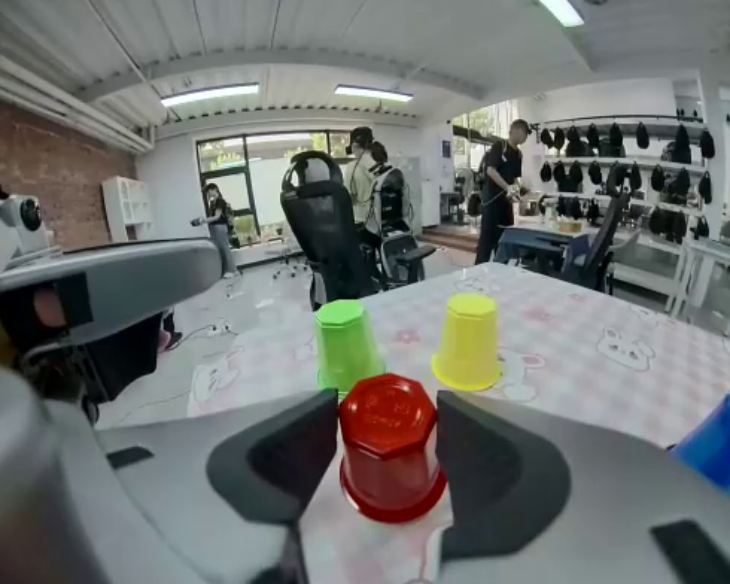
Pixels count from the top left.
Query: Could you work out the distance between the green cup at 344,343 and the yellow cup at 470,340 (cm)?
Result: 10.8
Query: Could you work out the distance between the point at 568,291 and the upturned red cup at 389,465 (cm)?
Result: 45.6
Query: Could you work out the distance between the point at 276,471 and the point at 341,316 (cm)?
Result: 13.7
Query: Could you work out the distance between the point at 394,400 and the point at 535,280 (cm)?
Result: 45.5
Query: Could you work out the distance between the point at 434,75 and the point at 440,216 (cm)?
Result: 321.1
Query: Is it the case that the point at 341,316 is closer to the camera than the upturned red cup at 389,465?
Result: no
